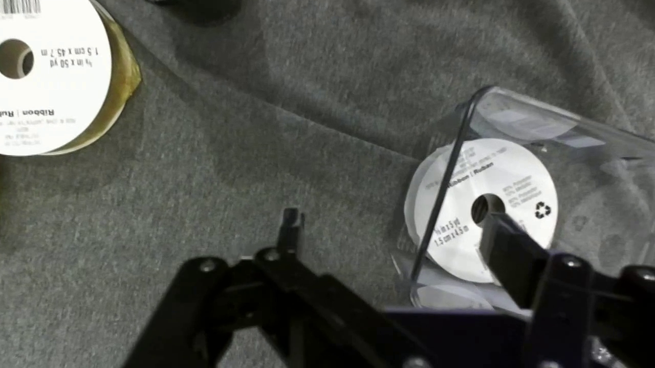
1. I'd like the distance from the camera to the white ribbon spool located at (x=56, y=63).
20.0 centimeters
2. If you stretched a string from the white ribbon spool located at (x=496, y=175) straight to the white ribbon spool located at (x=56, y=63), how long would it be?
24.4 centimeters
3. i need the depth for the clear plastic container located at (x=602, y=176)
23.5 centimeters
